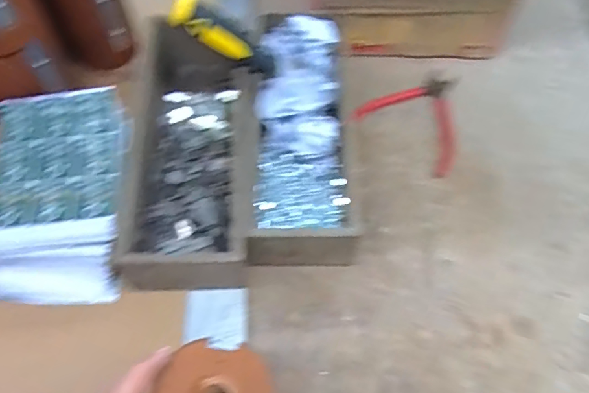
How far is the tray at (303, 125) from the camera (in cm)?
45.1
